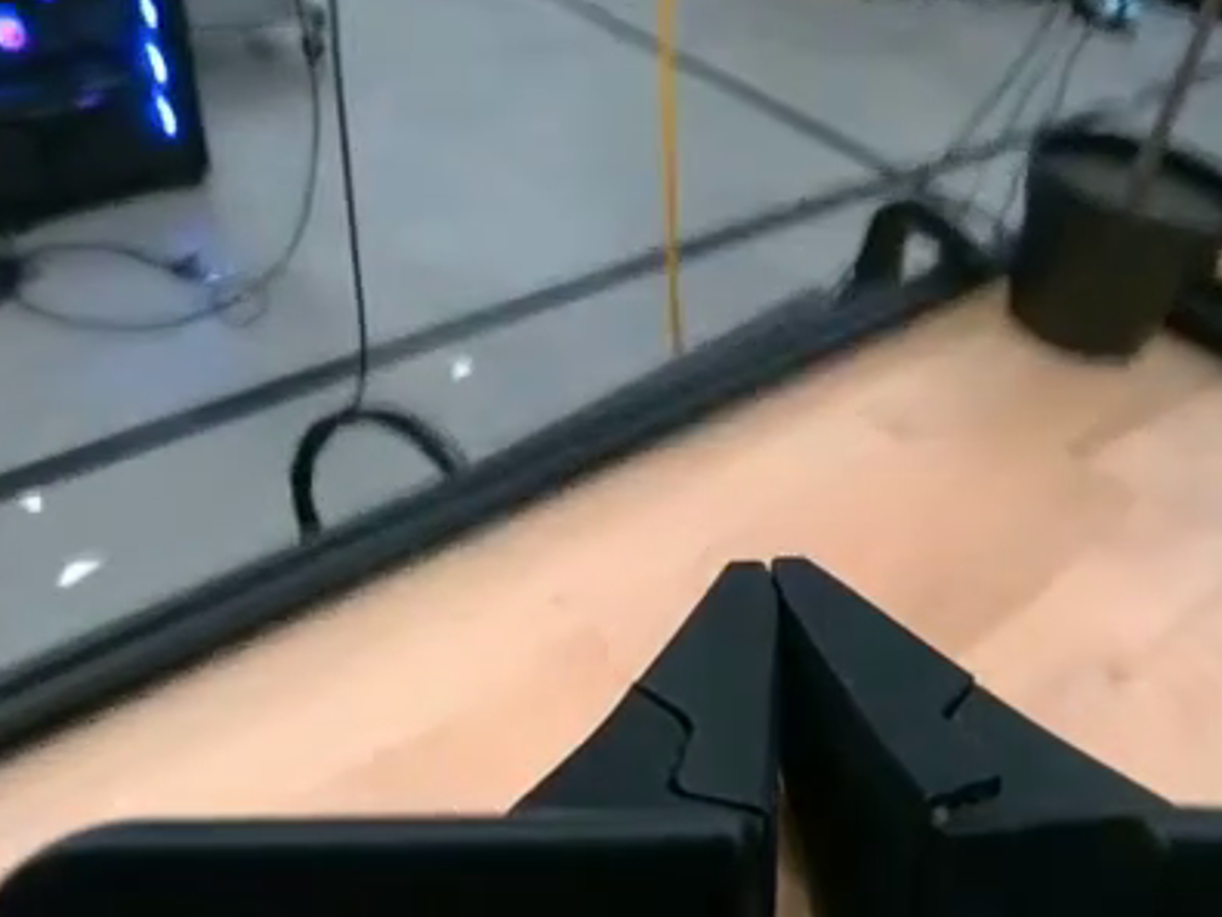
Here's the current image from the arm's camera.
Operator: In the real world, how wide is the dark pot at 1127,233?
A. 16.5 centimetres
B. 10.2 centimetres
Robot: B
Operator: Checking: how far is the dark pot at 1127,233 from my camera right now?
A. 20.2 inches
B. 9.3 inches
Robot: A
